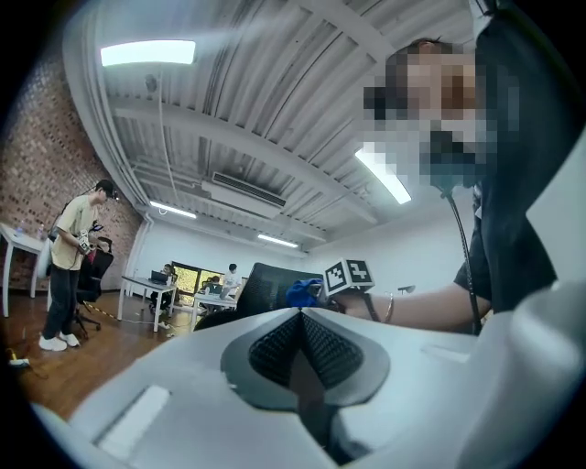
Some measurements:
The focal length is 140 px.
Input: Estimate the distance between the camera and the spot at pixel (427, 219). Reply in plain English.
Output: The depth at the spot at pixel (427, 219) is 6.6 ft.
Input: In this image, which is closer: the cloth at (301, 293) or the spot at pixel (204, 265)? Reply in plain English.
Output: In the comparison between the cloth at (301, 293) and the spot at pixel (204, 265), the closer to the camera is the cloth at (301, 293).
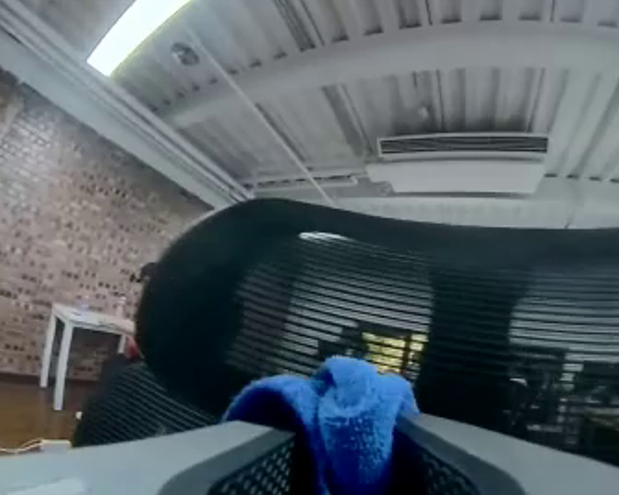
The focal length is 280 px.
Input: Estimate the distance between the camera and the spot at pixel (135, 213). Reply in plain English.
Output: The depth at the spot at pixel (135, 213) is 9.3 ft.
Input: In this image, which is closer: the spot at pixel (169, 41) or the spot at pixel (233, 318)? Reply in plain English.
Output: In the comparison between the spot at pixel (169, 41) and the spot at pixel (233, 318), the closer to the camera is the spot at pixel (233, 318).
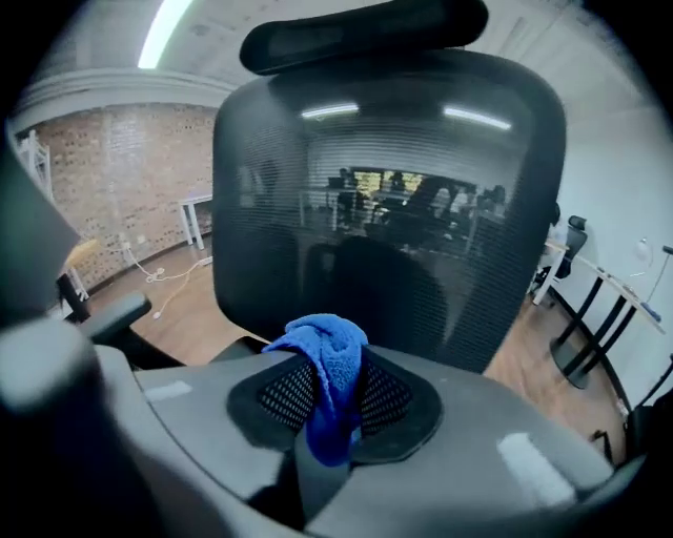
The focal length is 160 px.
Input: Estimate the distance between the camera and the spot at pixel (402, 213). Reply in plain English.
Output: The depth at the spot at pixel (402, 213) is 0.5 ft.
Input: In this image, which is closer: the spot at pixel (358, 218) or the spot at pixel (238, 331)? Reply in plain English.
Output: In the comparison between the spot at pixel (358, 218) and the spot at pixel (238, 331), the closer to the camera is the spot at pixel (358, 218).
